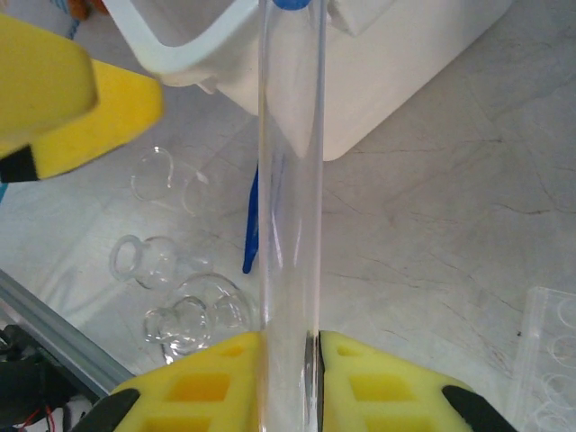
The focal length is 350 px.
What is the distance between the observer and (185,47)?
0.460 ft

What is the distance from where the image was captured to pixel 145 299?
13.78 inches

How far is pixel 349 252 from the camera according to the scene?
26.7 centimetres

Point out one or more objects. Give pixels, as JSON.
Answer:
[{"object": "clear test tube", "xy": [290, 180]}]

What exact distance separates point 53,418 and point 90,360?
72mm

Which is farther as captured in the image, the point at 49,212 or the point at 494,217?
the point at 49,212

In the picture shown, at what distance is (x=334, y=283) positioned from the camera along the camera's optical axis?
26.6 cm

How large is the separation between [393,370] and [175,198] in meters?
0.33

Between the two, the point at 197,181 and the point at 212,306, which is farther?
the point at 197,181

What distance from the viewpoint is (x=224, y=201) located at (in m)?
0.34

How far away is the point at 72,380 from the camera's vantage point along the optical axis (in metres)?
0.37

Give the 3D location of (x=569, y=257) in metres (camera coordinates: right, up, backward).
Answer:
(0.167, -0.024, -0.205)

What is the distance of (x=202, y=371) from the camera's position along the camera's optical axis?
70 mm

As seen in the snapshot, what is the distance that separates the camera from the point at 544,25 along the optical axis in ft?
0.80

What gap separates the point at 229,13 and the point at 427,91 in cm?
19.0

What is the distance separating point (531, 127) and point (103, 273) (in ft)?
1.35

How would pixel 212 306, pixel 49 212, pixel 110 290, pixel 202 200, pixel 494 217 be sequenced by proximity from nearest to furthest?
pixel 494 217
pixel 212 306
pixel 202 200
pixel 110 290
pixel 49 212

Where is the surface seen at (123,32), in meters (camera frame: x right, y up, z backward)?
(-0.075, 0.086, -0.164)
